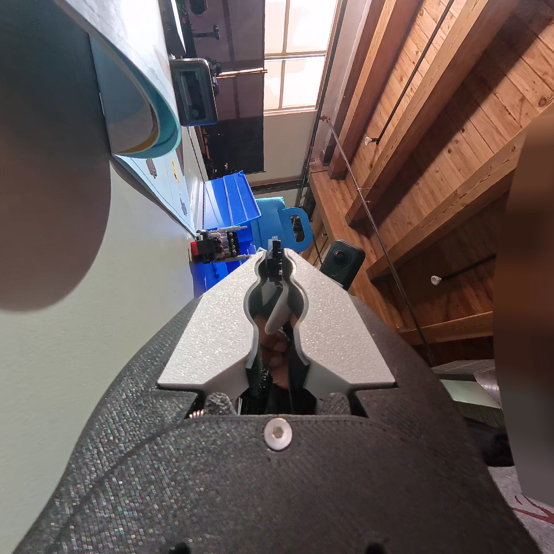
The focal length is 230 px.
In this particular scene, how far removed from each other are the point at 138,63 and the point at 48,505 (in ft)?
0.390

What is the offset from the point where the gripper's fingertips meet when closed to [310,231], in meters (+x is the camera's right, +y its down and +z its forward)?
(0.119, -0.146, 0.682)

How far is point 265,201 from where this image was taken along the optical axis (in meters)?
0.887

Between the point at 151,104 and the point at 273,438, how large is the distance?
0.395 ft

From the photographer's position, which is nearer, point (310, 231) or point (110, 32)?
point (110, 32)

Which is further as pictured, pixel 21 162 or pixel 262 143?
pixel 262 143

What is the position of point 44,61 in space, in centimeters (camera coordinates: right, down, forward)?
(-7.8, -7.2, 7.8)

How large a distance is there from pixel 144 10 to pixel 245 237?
632 mm

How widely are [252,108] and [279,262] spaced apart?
4.570 m

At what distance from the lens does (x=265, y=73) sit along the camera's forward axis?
3.417 metres

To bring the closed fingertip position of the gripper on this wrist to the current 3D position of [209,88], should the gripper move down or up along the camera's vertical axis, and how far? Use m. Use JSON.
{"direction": "up", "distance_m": 0.257}

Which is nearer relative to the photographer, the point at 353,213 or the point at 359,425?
the point at 359,425

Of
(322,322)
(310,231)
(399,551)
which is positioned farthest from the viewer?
(310,231)

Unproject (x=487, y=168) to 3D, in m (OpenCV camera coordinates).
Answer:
(1.830, -0.948, 2.023)

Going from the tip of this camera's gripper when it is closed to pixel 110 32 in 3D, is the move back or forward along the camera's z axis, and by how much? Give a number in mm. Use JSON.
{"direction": "back", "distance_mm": 84}

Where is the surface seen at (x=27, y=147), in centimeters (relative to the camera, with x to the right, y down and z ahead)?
(-7.0, -3.6, 6.5)

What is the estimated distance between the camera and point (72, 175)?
0.082 metres

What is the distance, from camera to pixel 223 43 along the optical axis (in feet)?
9.715

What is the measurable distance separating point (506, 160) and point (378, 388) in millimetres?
2749

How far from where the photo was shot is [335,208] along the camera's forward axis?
15.736 ft

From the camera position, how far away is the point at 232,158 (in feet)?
14.651

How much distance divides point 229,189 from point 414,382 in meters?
0.532

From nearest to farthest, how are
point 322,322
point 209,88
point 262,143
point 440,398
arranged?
point 440,398
point 322,322
point 209,88
point 262,143

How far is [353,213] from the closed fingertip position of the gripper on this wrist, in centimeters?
461.0

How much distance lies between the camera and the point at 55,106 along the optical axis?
8.0 centimetres

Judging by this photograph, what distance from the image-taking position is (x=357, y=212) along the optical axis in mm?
4319

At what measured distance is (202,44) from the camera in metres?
2.881
